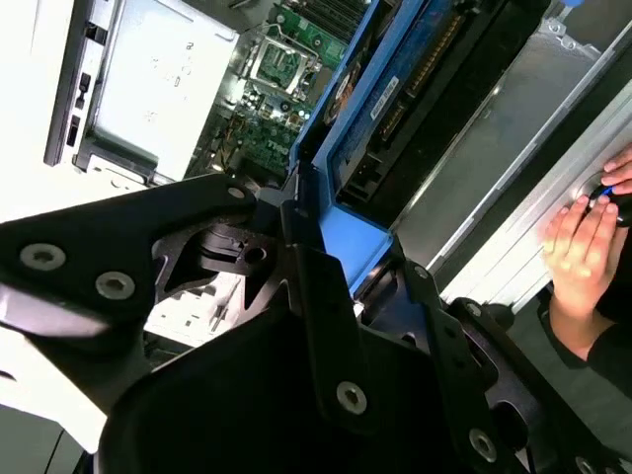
(1) i need the depth for the spot at <540, 287>
(Unit: inches) Roughly is fine. Leave out the unit.
Solution: 23
(2) Please compute the straight-line distance between the spot at <286, 37> and the disk near <415, 89>. (Unit: inches) Roughly is fine. Leave out the unit.
Solution: 12
(3) Can you estimate how far the spot at <484, 300> is from the spot at <472, 180>? (Unit: inches) Roughly is fine. Leave out the unit.
Solution: 12
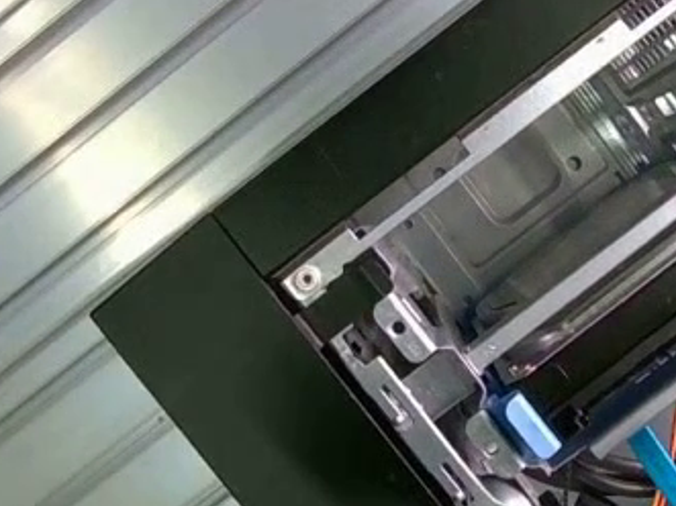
(4) i need the depth for the disk near <672, 347>
(Unit: inches) Roughly is fine. Leave out the unit.
Solution: 7
(5) Please compute the straight-line distance between the spot at <195, 292> and the disk near <672, 347>. (Unit: inches) Roughly is fine. Leave out the unit.
Solution: 4
(6) Can you estimate how far the spot at <56, 484> is from the spot at <141, 398>? (Unit: inches) Roughly is fine. Leave out the unit.
Solution: 2
